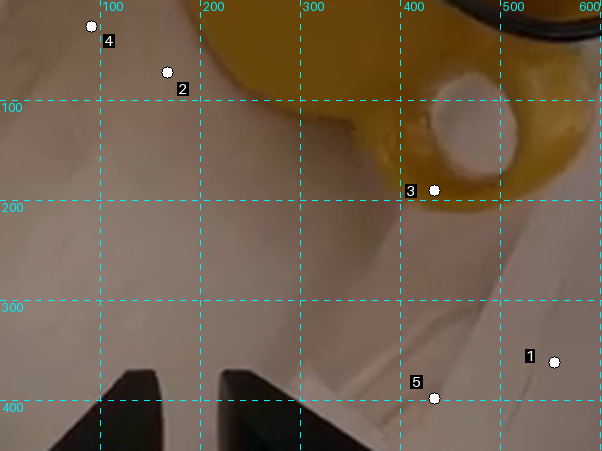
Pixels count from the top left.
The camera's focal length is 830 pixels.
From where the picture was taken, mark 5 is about 0.293 m away.
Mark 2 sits 0.262 m from the camera.
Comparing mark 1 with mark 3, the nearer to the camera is mark 3.
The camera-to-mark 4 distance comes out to 0.251 m.
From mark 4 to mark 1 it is 0.202 m.
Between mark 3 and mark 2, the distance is 0.088 m.
